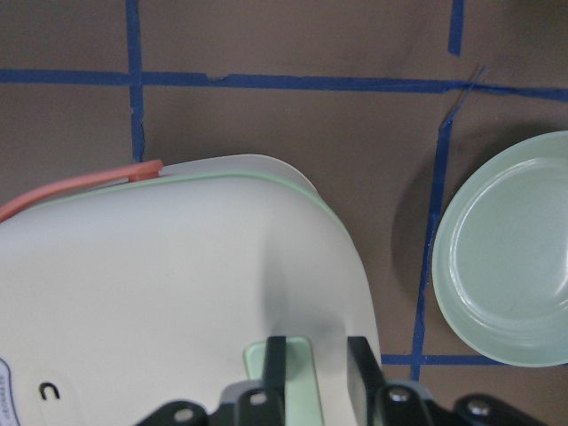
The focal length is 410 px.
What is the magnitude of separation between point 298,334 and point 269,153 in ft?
0.625

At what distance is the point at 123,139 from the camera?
32.8 cm

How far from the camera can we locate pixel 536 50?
0.317m

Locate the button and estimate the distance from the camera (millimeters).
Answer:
(302, 380), 168 millimeters

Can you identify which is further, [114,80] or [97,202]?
[114,80]

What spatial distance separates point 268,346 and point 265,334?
0.019 m

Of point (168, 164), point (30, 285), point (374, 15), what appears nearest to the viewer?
point (30, 285)

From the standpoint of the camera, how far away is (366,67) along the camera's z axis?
0.318m

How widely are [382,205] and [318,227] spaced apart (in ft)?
0.601

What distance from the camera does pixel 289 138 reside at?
0.330 metres

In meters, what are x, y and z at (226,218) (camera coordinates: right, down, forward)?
(-0.025, 0.003, 0.163)

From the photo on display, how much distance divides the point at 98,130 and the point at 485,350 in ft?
1.217

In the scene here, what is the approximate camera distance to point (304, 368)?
0.550 feet

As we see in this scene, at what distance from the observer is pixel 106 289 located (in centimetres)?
16.4

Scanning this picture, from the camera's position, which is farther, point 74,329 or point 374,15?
point 374,15

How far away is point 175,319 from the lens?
0.167 m

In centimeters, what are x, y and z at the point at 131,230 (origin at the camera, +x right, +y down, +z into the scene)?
(-6.2, 0.8, 16.2)

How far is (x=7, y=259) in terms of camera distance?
0.161 m
